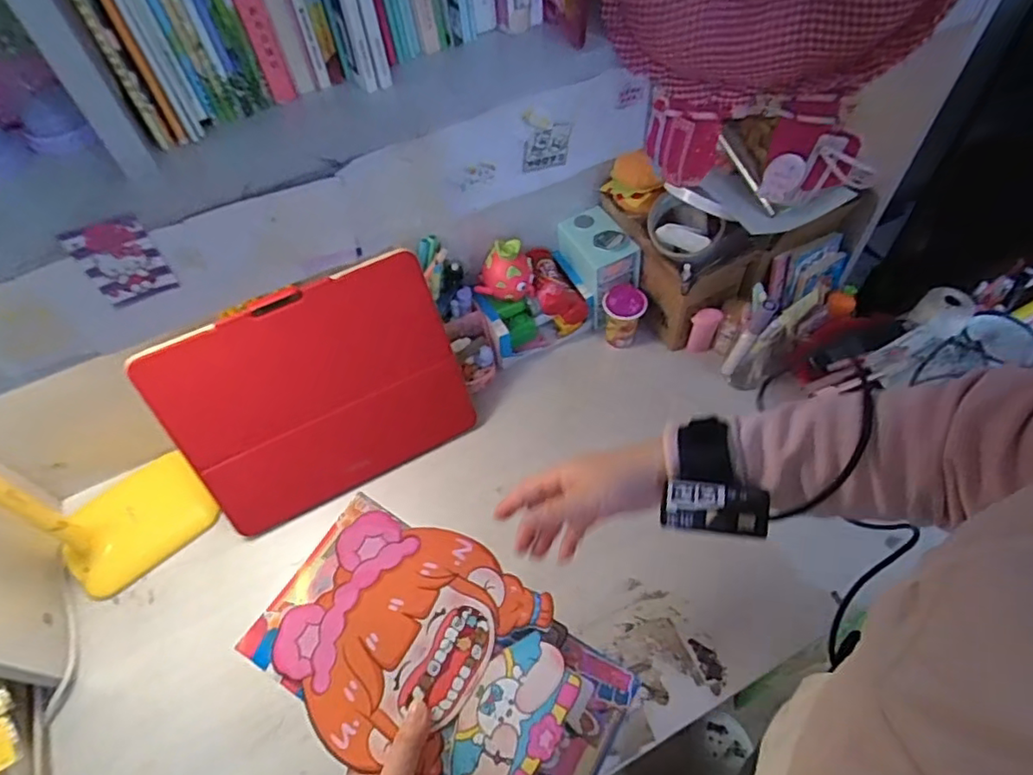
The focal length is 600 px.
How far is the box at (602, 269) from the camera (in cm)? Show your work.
Opposite edges: (556, 230), (603, 321)
Actual size ~ 13.0 cm
Size in the image = sqrt((603 - 556)**2 + (321 - 230)**2) = 102 px
Depth = focal length * actual size / size in the image = 600 * 13.0 / 102 = 76.5 cm
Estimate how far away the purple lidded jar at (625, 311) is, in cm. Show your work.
Opposite edges: (624, 283), (624, 347)
Actual size ~ 8.1 cm
Size in the image = 347 - 283 = 64 px
Depth = focal length * actual size / size in the image = 600 * 8.1 / 64 = 75.9 cm
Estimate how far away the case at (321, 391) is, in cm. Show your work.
Opposite edges: (178, 450), (444, 327)
Actual size ~ 30.6 cm
Size in the image = sqrt((444 - 178)**2 + (450 - 327)**2) = 293 px
Depth = focal length * actual size / size in the image = 600 * 30.6 / 293 = 62.7 cm
